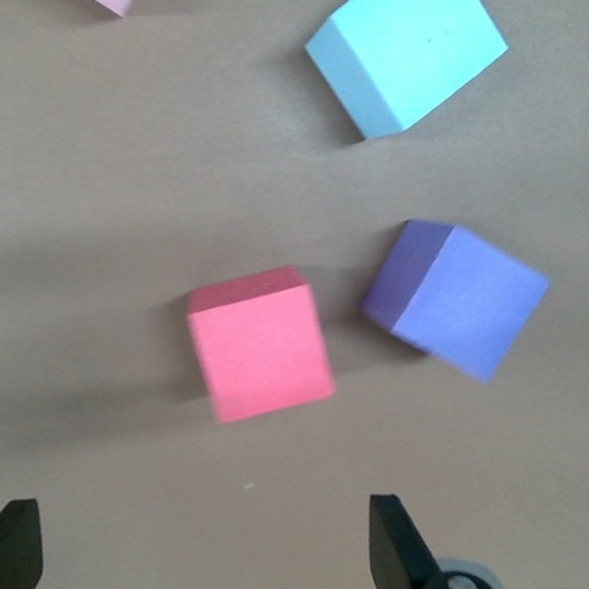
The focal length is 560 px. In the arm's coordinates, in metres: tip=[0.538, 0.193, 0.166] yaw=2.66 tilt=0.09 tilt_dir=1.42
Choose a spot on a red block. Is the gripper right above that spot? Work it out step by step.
Red block: at (261, 349)
Where the gripper would land: (211, 375)
Gap right in the image ~ 0.025 m
Gap up in the image ~ 0.013 m
Image right, in the arm's axes = (cos(yaw), sin(yaw)) = (cos(2.66), sin(2.66)) = (-0.886, 0.463)
Image up, in the arm's axes = (-sin(yaw), cos(yaw)) = (-0.463, -0.886)
Move = gap right * image right + gap up * image up = 0.025 * (-0.886, 0.463) + 0.013 * (-0.463, -0.886) = (-0.028, 0.000) m
New position = tip + move = (0.538, 0.193) + (-0.028, 0.000) = (0.510, 0.193) m
Length of the move = sqrt((-0.028)**2 + 0.000**2) = 0.028 m
Lined up (within 0.02 m)? 0.028 >= 0.02, so no
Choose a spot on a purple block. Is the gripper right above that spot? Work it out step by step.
Purple block: at (455, 300)
Where the gripper would land: (211, 375)
Gap right in the image ~ 0.121 m
Gap up in the image ~ 0.036 m
Image right, in the arm's axes = (cos(yaw), sin(yaw)) = (cos(2.66), sin(2.66)) = (-0.886, 0.463)
Image up, in the arm's axes = (-sin(yaw), cos(yaw)) = (-0.463, -0.886)
Move = gap right * image right + gap up * image up = 0.121 * (-0.886, 0.463) + 0.036 * (-0.463, -0.886) = (-0.124, 0.024) m
New position = tip + move = (0.538, 0.193) + (-0.124, 0.024) = (0.414, 0.217) m
Length of the move = sqrt((-0.124)**2 + 0.024**2) = 0.126 m
Lined up (within 0.02 m)? 0.126 >= 0.02, so no
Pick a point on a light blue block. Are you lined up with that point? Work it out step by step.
Light blue block: at (408, 42)
Where the gripper would land: (211, 375)
Gap right in the image ~ 0.090 m
Gap up in the image ~ 0.154 m
Image right, in the arm's axes = (cos(yaw), sin(yaw)) = (cos(2.66), sin(2.66)) = (-0.886, 0.463)
Image up, in the arm's axes = (-sin(yaw), cos(yaw)) = (-0.463, -0.886)
Move = gap right * image right + gap up * image up = 0.090 * (-0.886, 0.463) + 0.154 * (-0.463, -0.886) = (-0.151, -0.095) m
New position = tip + move = (0.538, 0.193) + (-0.151, -0.095) = (0.387, 0.098) m
Length of the move = sqrt((-0.151)**2 + (-0.095)**2) = 0.178 m
Lined up (within 0.02 m)? 0.178 >= 0.02, so no
